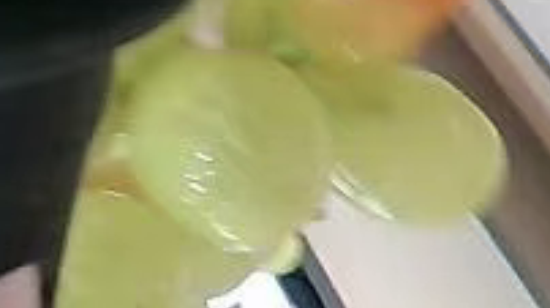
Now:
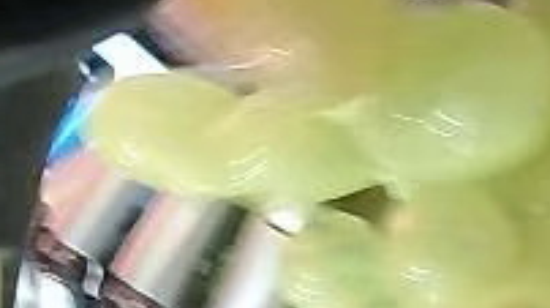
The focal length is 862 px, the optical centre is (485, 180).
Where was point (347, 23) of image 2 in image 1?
moved
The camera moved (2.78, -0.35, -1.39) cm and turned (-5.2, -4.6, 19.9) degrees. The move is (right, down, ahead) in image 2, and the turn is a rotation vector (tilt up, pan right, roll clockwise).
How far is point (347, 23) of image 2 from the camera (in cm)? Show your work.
Same point in image 1: it moved, so can't triangulate
Estimated depth: about 11.3 cm
